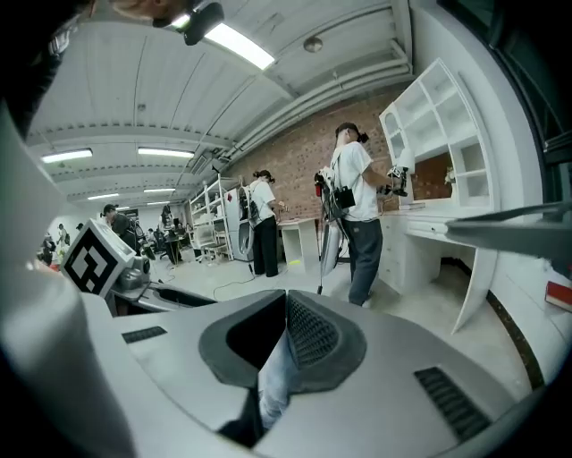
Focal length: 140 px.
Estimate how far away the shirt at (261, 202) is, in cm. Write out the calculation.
True size ≈ 54.9 cm
Edges: (260, 179), (263, 219)
Size in the image = √((263 - 260)² + (219 - 179)²) = 40 px
Distance from the camera = focal length × true size / size in the image = 140 × 54.9 / 40 = 192.2 cm
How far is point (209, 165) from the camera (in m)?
3.711
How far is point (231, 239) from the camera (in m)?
2.936
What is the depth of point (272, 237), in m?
1.854
